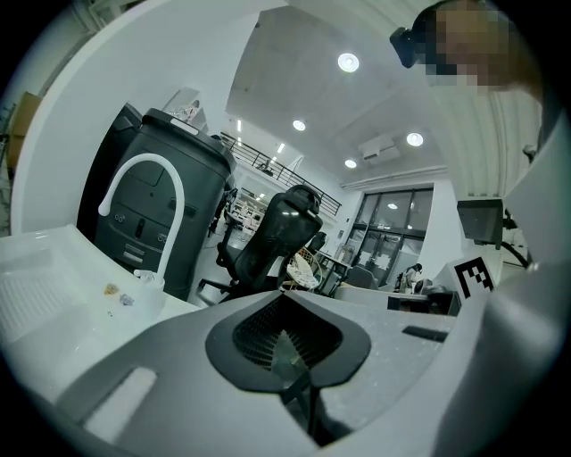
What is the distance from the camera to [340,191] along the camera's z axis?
263.84 inches

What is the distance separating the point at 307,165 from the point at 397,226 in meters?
4.628

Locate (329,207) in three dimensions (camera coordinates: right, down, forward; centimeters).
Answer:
(226.5, -98.6, 654.6)

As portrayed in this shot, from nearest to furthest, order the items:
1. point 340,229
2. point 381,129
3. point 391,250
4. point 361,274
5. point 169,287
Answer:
1. point 169,287
2. point 361,274
3. point 381,129
4. point 391,250
5. point 340,229

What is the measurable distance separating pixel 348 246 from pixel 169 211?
6.273 meters

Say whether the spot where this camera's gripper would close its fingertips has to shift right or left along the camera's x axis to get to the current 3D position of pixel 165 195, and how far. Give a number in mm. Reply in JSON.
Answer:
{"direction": "left", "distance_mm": 442}

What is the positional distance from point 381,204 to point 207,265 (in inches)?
254.23

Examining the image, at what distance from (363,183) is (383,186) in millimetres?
932

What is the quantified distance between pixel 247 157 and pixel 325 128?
10.774ft

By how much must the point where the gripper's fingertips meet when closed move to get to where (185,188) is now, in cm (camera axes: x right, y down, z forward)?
(-38.0, -19.8, 32.2)

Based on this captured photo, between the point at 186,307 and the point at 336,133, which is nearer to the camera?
the point at 186,307

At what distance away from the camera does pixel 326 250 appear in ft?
20.825

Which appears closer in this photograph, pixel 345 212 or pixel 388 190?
pixel 388 190

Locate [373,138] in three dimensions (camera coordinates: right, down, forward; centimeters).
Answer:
(317.7, -316.4, 381.9)

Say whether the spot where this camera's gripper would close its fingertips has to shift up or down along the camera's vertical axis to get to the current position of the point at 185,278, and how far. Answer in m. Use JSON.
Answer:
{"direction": "down", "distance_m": 0.184}

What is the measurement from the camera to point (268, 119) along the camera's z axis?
15.094 feet

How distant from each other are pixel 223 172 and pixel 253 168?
205.54 inches

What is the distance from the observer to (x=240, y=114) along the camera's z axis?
4514 millimetres

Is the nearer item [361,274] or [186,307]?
[186,307]

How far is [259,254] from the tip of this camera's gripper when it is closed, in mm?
717

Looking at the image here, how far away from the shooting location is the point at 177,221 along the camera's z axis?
15.8 centimetres

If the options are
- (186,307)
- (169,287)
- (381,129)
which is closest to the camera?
(186,307)

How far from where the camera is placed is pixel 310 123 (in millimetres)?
4370

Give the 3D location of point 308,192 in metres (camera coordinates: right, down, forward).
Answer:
(0.139, -0.204, 0.770)

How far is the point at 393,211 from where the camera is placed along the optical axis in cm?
451.8

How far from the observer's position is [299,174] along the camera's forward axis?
595.1cm

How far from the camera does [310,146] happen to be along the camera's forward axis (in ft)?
17.816
